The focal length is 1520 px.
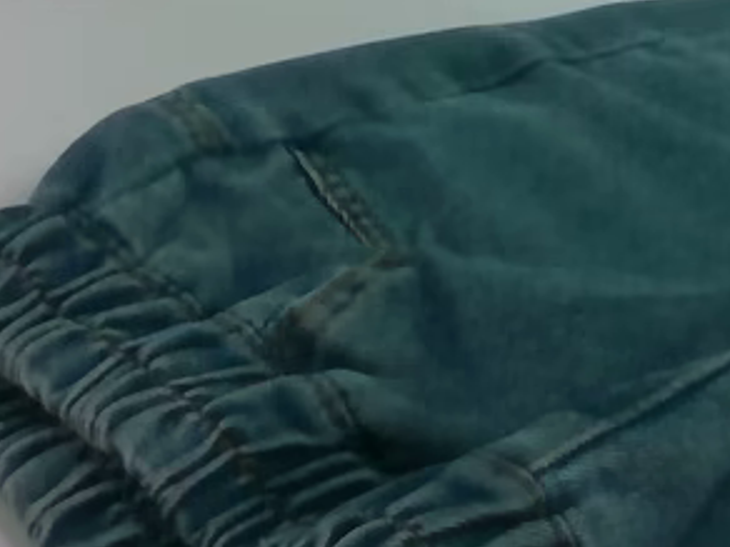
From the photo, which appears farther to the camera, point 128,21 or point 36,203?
point 128,21

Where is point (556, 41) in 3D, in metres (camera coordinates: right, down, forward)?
(0.063, -0.076, 0.495)

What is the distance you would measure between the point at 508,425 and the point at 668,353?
0.052m

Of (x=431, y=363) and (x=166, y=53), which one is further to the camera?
(x=166, y=53)

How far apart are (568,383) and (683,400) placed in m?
0.025

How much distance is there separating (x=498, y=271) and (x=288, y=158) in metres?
0.073

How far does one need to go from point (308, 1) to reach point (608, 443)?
25.1 cm

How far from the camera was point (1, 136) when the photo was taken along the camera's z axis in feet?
1.321

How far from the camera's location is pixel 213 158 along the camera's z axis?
0.391m

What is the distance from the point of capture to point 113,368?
30.5 centimetres

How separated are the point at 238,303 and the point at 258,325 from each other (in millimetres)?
13

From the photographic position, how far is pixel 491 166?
423mm

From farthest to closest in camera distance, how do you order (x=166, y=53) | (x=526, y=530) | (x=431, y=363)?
(x=166, y=53), (x=431, y=363), (x=526, y=530)

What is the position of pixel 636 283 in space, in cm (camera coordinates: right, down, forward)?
(6.7, 0.3, 37.8)

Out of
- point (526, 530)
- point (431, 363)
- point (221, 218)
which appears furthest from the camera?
point (221, 218)

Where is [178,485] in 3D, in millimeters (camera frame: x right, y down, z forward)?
(-33, 38, 279)

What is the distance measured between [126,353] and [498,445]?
0.252 feet

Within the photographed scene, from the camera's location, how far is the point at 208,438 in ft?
0.949

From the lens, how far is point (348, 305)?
13.31 inches

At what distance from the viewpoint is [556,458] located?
0.977 ft

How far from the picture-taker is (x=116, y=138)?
1.262 ft

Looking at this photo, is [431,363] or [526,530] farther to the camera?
[431,363]

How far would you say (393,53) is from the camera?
46.2 cm
